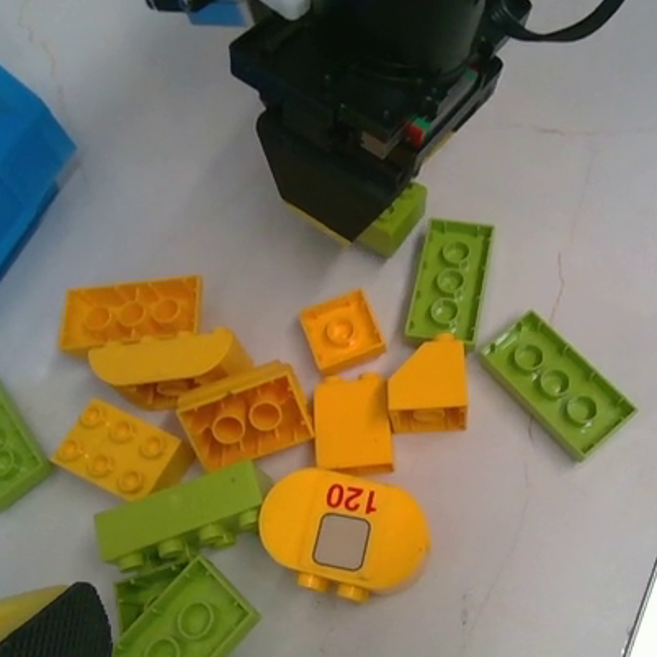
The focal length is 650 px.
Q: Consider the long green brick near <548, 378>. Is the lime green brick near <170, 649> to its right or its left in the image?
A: left
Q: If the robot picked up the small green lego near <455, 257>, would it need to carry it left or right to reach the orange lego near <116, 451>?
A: left
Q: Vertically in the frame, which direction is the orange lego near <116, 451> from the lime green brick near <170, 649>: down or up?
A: up
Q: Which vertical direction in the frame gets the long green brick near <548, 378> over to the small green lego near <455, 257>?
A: up
